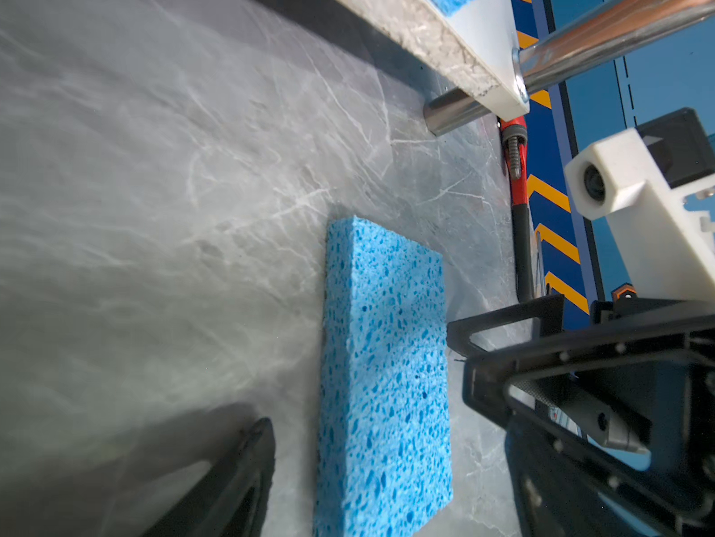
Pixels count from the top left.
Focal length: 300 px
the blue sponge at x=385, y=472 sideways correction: left: 0.3 cm
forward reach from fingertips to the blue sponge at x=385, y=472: 0.6 cm
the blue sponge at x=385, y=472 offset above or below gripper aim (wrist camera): down: 3.0 cm
